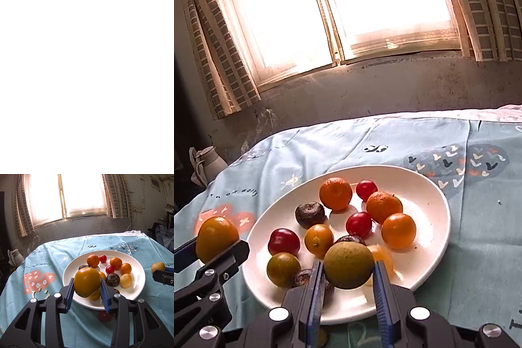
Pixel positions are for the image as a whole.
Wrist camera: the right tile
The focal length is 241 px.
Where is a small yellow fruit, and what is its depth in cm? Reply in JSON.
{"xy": [323, 340], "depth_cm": 19.5}
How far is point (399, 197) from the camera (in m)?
0.325
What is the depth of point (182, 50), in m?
1.015
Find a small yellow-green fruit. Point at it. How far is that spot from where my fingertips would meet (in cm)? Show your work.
Where the fingertips would meet: at (353, 274), depth ≈ 12.9 cm
Small yellow-green fruit: at (349, 266), depth ≈ 11.9 cm
Forward = object depth − fingertip depth = 11.9 − 12.9 = -1.0 cm
Right of the fingertips ≈ -0.2 cm
Down from the fingertips ≈ -0.7 cm
Straight-line distance = √(forward² + right² + down²) = √((-1.0)² + (-0.2)² + (-0.7)²) = 1.2 cm
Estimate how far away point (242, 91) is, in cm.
104.0
